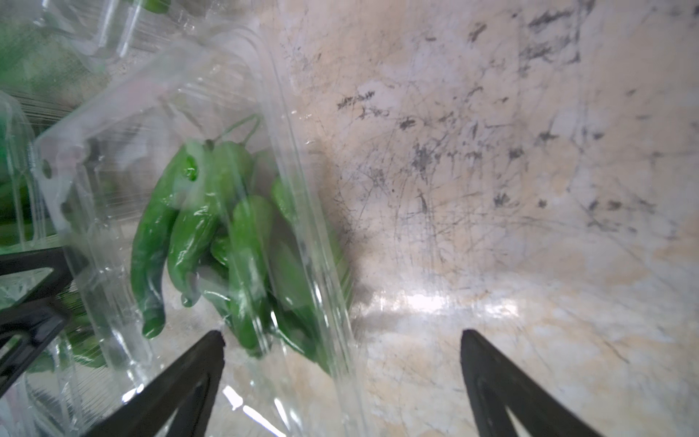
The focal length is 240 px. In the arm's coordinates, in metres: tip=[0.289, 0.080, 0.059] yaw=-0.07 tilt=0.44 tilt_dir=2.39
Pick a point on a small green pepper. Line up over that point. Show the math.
Small green pepper: pixel (151, 240)
Spot straight below the gripper: (373, 284)
Gap right in the image ≈ -0.107 m
Gap up in the image ≈ 0.028 m
Image right, in the arm's axes = (cos(yaw), sin(yaw)) = (cos(-0.07), sin(-0.07)) = (0.998, -0.070)
Image up, in the arm's axes = (-sin(yaw), cos(yaw)) = (0.070, 0.998)
Move = gap right × image right + gap up × image up = -0.107 × (0.998, -0.070) + 0.028 × (0.070, 0.998) = (-0.105, 0.035) m
Target = tip + move = (0.289, 0.080) + (-0.105, 0.035) = (0.184, 0.115) m
Length of the move = √((-0.105)² + 0.035²) = 0.111 m
Lined up before moving (within 0.02 m)? 0.111 ≥ 0.02, so no
